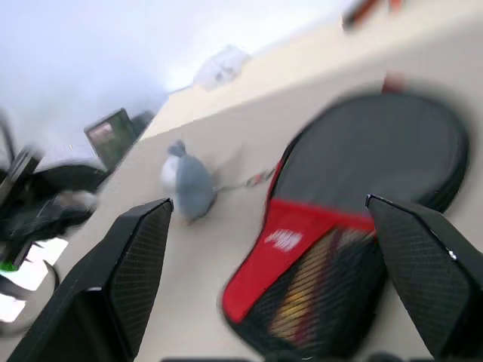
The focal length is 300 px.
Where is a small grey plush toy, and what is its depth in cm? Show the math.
Pixel: (185, 176)
Endpoints: (169, 147), (204, 214)
Apparent span = sqrt((204 - 169)^2 + (214 - 147)^2) = 76 px
Physical span ≈ 9.0 cm
Depth = focal length * physical span / apparent span = 300 * 9.0 / 76 = 35.5 cm
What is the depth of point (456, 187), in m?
0.20
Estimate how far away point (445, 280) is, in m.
0.07
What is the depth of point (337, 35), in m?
0.43
